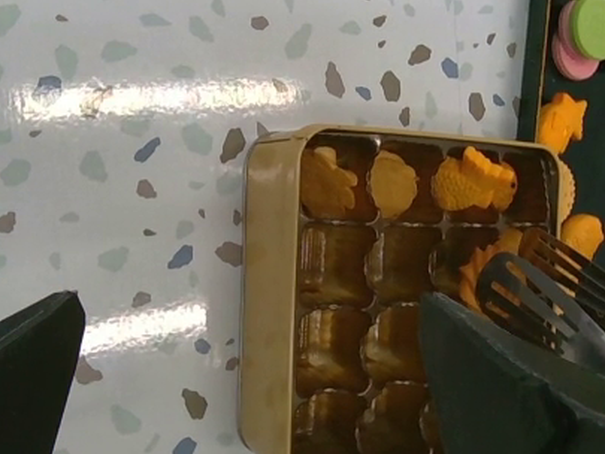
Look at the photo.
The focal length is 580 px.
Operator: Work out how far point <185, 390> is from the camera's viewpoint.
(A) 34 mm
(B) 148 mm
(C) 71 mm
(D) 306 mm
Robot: (D) 306 mm
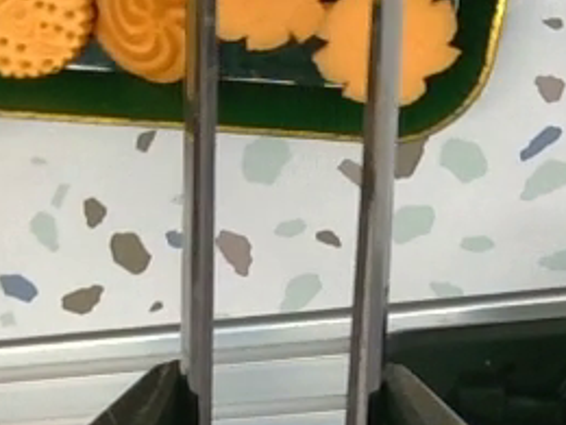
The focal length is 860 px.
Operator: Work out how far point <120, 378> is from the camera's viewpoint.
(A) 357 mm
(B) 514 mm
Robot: (A) 357 mm
